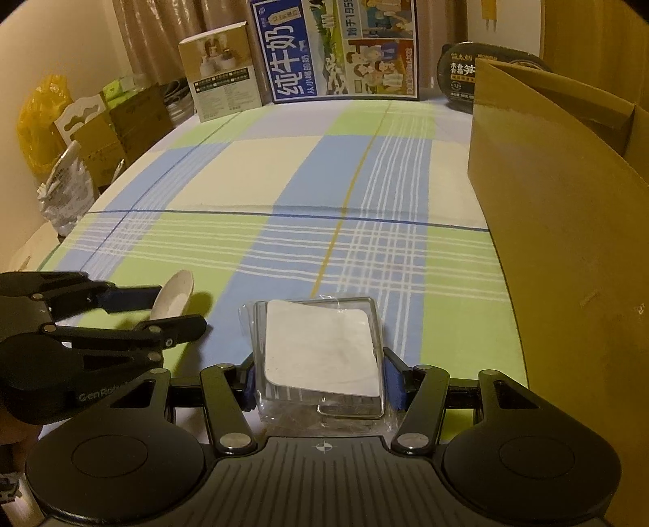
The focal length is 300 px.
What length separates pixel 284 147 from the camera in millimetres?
372

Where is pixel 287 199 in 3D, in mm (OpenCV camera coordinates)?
(-33, -79, 291)

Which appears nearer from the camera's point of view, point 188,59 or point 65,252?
point 65,252

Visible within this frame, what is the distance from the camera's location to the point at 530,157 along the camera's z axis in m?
0.131

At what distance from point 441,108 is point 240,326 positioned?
1.520ft

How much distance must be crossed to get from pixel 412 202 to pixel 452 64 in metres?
0.314

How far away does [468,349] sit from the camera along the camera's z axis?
0.165m

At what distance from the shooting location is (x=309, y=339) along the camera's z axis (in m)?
0.128

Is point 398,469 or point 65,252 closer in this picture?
point 398,469

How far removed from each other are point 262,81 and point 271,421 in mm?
592

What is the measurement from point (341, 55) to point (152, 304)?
0.482 meters

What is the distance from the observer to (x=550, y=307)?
12.1 centimetres

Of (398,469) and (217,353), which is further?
(217,353)

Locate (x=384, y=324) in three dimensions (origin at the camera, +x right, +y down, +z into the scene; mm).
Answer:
(39, 27, 186)

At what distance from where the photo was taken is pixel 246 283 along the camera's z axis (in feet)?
0.742

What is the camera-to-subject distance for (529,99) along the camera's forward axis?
0.377ft

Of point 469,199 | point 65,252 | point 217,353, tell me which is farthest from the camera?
point 65,252

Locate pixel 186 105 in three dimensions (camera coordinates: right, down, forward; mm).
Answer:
(-664, -862, 1207)

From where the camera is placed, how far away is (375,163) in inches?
12.35

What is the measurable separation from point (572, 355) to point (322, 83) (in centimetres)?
54.5

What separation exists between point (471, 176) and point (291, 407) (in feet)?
0.885

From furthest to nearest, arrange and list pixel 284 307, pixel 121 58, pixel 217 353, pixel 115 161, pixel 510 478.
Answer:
1. pixel 121 58
2. pixel 115 161
3. pixel 217 353
4. pixel 284 307
5. pixel 510 478

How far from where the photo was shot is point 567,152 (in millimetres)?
91
